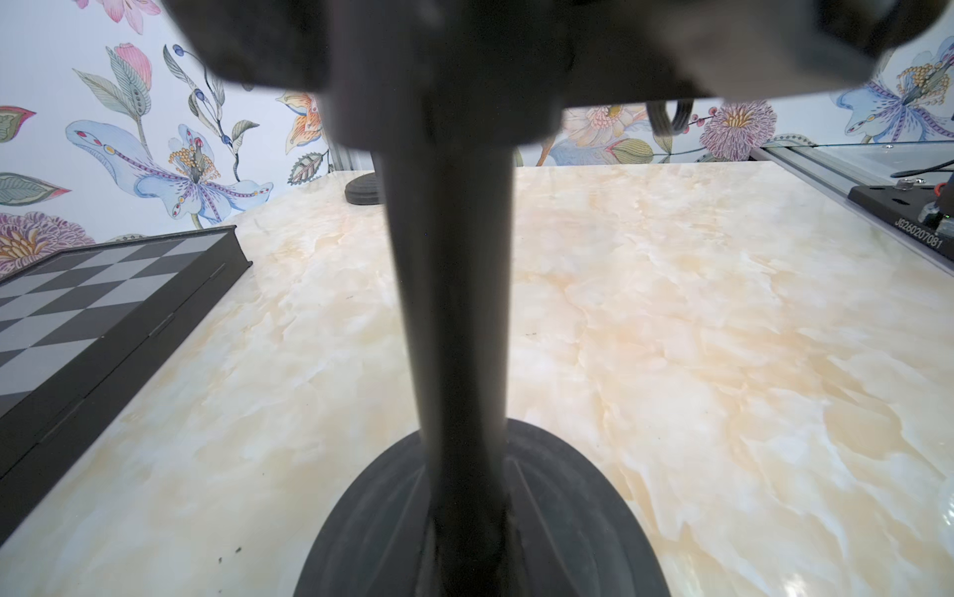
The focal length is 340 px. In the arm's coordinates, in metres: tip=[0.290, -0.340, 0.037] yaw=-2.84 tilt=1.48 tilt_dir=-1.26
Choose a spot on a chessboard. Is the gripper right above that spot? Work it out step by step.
Chessboard: pixel (101, 309)
Spot straight below the gripper: (484, 556)
Gap right in the picture ≈ -0.234 m
Gap up in the picture ≈ 0.118 m
Picture right, in the arm's axes = (cos(yaw), sin(yaw)) = (cos(-2.84), sin(-2.84)) = (-0.955, -0.297)
Picture up, in the arm's axes = (-sin(yaw), cos(yaw)) = (0.297, -0.955)
Move = gap right * picture right + gap up * picture up = -0.234 * (-0.955, -0.297) + 0.118 * (0.297, -0.955) = (0.259, -0.043) m
Goal = tip + move = (0.290, -0.340) + (0.259, -0.043) = (0.549, -0.383) m
Length of the move = sqrt(0.259^2 + (-0.043)^2) = 0.263 m
Lined up (within 0.02 m)? 0.263 >= 0.02, so no
